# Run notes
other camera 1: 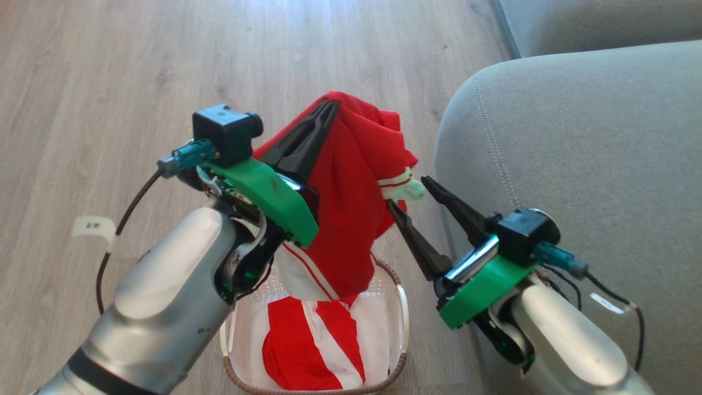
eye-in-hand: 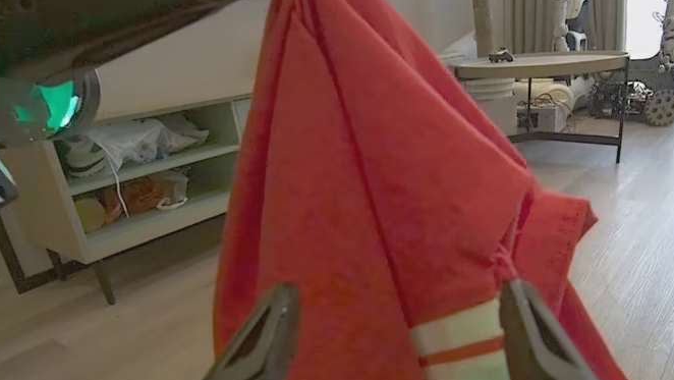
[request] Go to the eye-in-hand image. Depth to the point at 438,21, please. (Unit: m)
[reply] 2.91 m.
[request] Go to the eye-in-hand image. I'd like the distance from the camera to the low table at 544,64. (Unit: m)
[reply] 2.06 m.
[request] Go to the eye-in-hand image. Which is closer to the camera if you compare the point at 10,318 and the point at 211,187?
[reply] The point at 10,318.
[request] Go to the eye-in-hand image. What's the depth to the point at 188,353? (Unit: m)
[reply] 1.12 m.
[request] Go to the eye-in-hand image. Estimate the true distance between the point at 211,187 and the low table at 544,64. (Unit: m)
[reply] 1.42 m.
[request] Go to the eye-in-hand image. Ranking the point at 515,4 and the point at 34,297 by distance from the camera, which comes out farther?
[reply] The point at 515,4.
